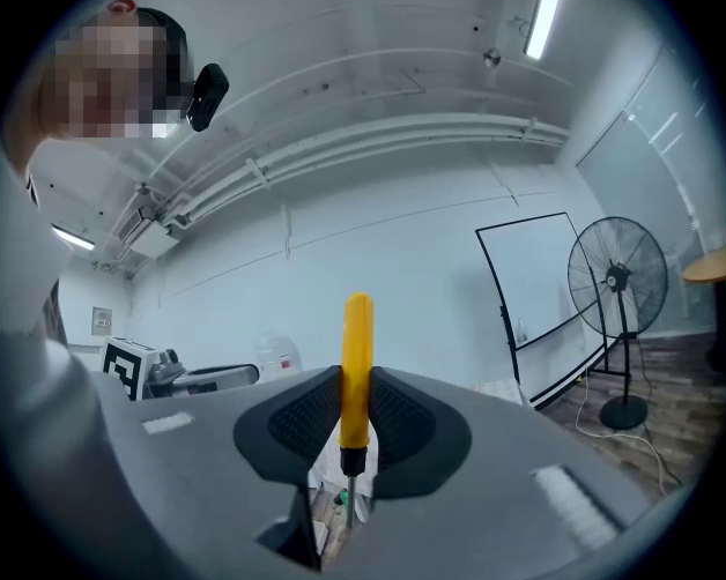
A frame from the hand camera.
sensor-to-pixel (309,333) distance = 144 cm
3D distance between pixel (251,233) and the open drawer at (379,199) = No open drawer in view
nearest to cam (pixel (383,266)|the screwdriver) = The screwdriver
